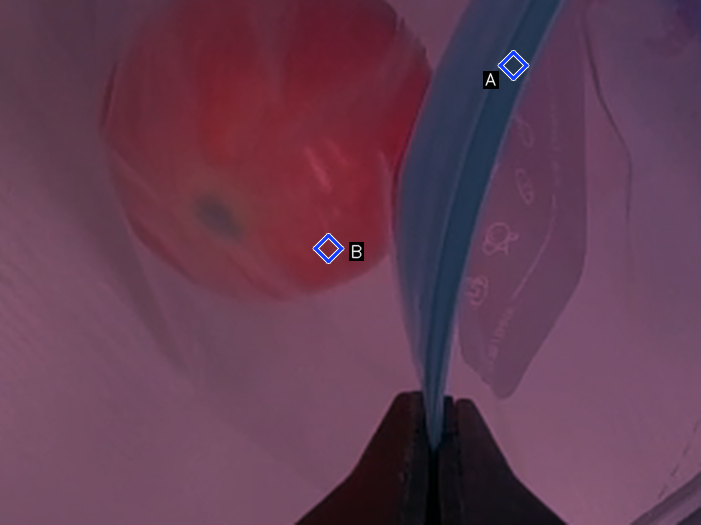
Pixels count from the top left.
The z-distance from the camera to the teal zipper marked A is 4.8 in.
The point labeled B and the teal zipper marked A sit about 4.6 in from each other.
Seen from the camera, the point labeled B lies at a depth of 9.2 in.
